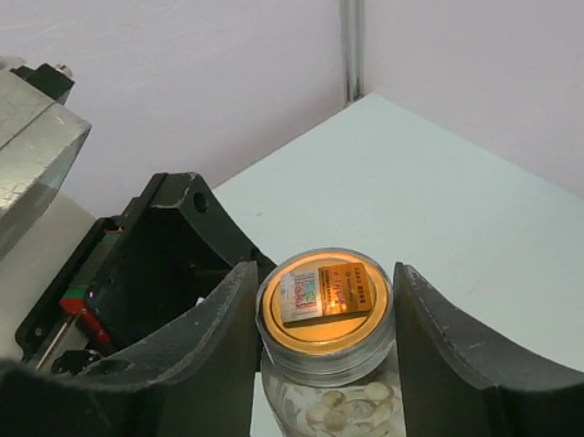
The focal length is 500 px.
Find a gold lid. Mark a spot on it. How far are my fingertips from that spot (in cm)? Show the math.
Where the fingertips would meet: at (328, 275), depth ≈ 14.9 cm
Gold lid: at (331, 335), depth ≈ 13.2 cm
Ahead = object depth - fingertip depth = 13.2 - 14.9 = -1.7 cm
Right of the fingertips ≈ 0.1 cm
Down from the fingertips ≈ 1.4 cm
Straight-line distance = sqrt(ahead^2 + right^2 + down^2) = sqrt((-1.7)^2 + 0.1^2 + 1.4^2) = 2.2 cm
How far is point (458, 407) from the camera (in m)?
0.077
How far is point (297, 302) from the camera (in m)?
0.140
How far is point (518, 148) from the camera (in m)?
0.821
